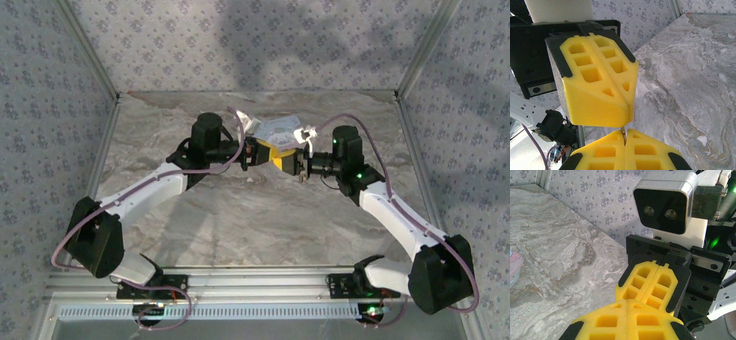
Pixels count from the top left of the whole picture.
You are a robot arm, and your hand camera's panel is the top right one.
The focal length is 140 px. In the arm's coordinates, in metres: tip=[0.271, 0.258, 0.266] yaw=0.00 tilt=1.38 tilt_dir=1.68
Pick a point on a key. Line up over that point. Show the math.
Key: pixel (623, 132)
Spot straight below the gripper: (625, 137)
Error right in the picture ~ 0.004 m
Error up in the picture ~ -0.003 m
Picture right, in the arm's axes = (cos(yaw), sin(yaw)) = (cos(0.00), sin(0.00)) = (1.000, 0.000)
Picture up, in the arm's axes = (-sin(yaw), cos(yaw)) = (0.000, 1.000)
Move = error right * picture right + error up * picture up = 0.004 * (1.000, 0.000) + (-0.003) * (0.000, 1.000) = (0.004, -0.003) m
New position = tip + move = (0.271, 0.258) + (0.004, -0.003) = (0.275, 0.255) m
Length of the move = sqrt(0.004**2 + (-0.003)**2) = 0.005 m
Lined up before the move (within 0.02 m)? 0.005 < 0.02, so yes
